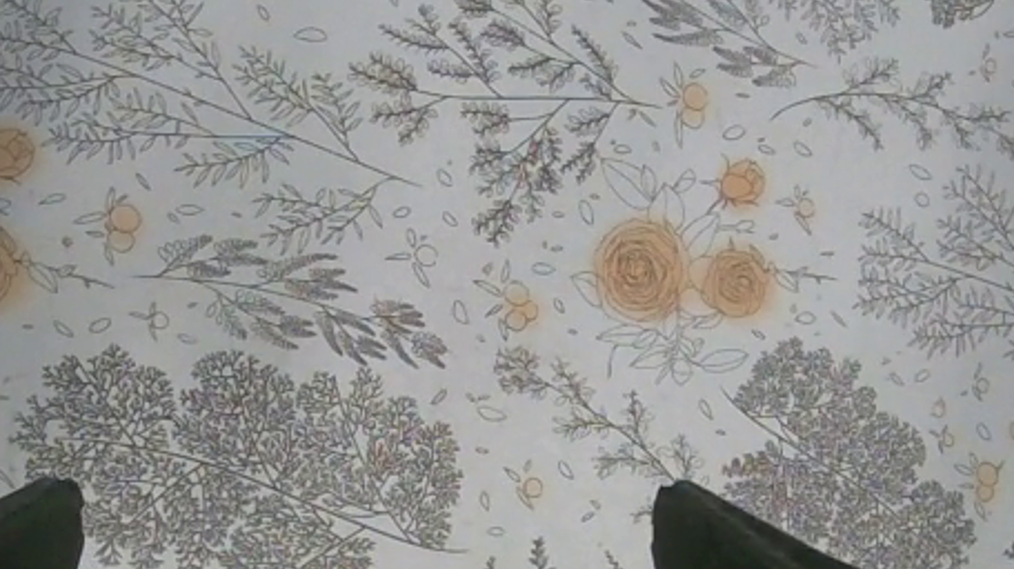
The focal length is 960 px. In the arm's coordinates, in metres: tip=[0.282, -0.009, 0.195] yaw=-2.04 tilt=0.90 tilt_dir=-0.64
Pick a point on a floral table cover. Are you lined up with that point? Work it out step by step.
Floral table cover: pixel (368, 192)
Going straight down, the gripper lands at: (259, 439)
Error right in the picture ≈ 0.037 m
Error up in the picture ≈ 0.088 m
Picture right, in the arm's axes = (cos(yaw), sin(yaw)) = (cos(-2.04), sin(-2.04)) = (-0.452, -0.892)
Picture up, in the arm's axes = (-sin(yaw), cos(yaw)) = (0.892, -0.452)
Move = error right * picture right + error up * picture up = 0.037 * (-0.452, -0.892) + 0.088 * (0.892, -0.452) = (0.062, -0.073) m
Target = tip + move = (0.282, -0.009) + (0.062, -0.073) = (0.344, -0.082) m
Length of the move = sqrt(0.062^2 + (-0.073)^2) = 0.096 m
Lined up (within 0.02 m)? 0.096 >= 0.02, so no
